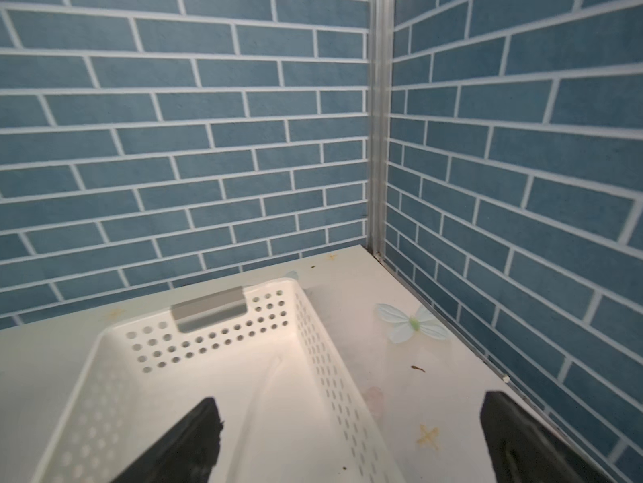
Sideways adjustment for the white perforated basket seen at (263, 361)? left 111 millimeters
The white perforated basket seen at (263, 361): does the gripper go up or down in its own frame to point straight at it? down
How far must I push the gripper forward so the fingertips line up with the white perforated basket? about 194 millimeters
